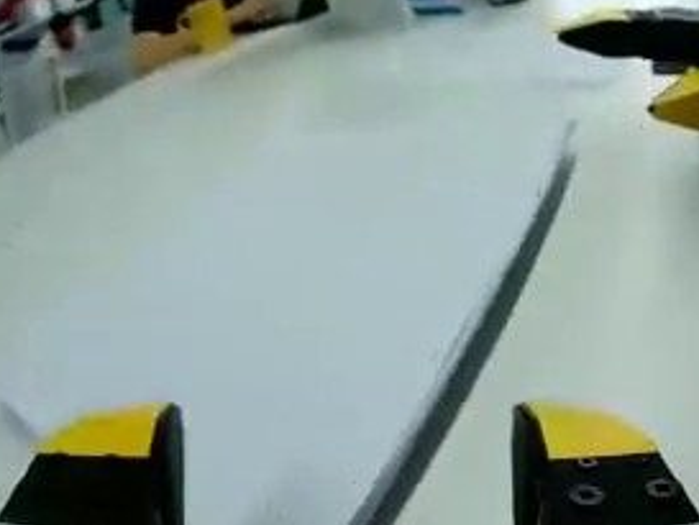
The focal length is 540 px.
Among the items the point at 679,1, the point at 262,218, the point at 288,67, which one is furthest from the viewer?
the point at 288,67

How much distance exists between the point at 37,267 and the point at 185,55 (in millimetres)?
997

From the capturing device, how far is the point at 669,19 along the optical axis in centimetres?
25.3

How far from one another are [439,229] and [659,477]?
0.593 ft

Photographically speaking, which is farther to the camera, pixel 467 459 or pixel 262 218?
pixel 262 218

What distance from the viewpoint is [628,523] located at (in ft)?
0.232

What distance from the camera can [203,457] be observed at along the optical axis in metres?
0.174

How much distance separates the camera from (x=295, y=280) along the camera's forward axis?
0.828ft

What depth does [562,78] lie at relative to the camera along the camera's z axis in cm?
42.6

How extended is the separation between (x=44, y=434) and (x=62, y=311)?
10.5cm

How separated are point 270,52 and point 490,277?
2.822 feet

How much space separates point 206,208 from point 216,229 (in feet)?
0.127

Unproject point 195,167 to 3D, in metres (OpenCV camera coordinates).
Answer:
(-0.144, -0.087, 0.487)

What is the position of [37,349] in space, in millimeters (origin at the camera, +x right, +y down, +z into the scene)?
(-168, 53, 258)

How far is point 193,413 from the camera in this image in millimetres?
194

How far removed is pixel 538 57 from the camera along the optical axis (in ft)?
1.604

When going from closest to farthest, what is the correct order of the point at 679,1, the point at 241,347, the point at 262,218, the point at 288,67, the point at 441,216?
the point at 241,347 < the point at 441,216 < the point at 262,218 < the point at 679,1 < the point at 288,67

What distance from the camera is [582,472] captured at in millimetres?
86

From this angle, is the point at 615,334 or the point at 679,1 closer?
the point at 615,334

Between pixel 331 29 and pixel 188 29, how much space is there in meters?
0.426

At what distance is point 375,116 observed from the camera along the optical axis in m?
0.470

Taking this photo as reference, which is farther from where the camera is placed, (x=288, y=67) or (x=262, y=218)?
(x=288, y=67)

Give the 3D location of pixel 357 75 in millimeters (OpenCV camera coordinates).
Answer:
(10, -220, 612)
